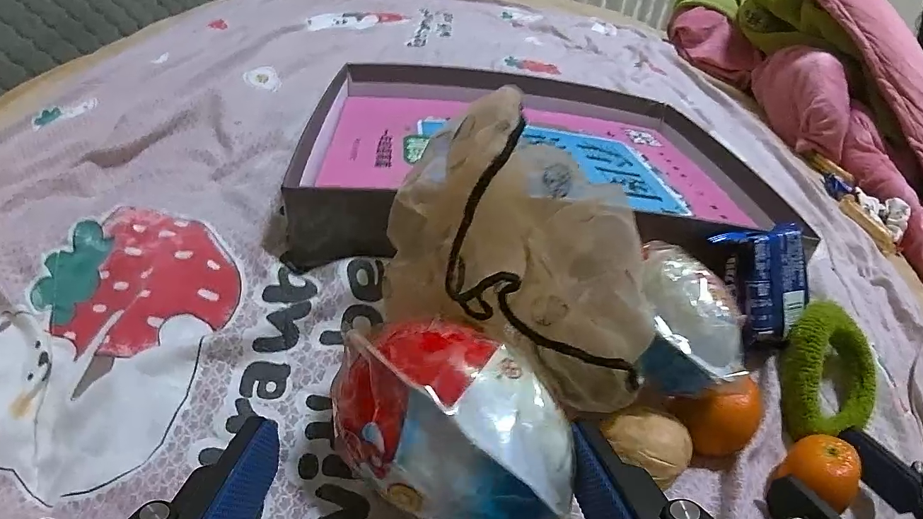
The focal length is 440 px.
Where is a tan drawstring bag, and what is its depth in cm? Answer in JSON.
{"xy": [523, 246], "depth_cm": 10.4}
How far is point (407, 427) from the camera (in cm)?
8.9
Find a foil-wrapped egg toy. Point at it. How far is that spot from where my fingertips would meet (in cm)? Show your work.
Where the fingertips would meet: pixel (423, 419), depth ≈ 13.1 cm
Foil-wrapped egg toy: pixel (453, 437), depth ≈ 8.6 cm
Ahead = object depth - fingertip depth = 8.6 - 13.1 = -4.5 cm
Right of the fingertips ≈ 0.6 cm
Down from the fingertips ≈ -0.8 cm
Straight-line distance = sqrt(ahead^2 + right^2 + down^2) = sqrt((-4.5)^2 + 0.6^2 + (-0.8)^2) = 4.6 cm
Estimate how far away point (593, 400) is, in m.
0.113
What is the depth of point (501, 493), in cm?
8.6
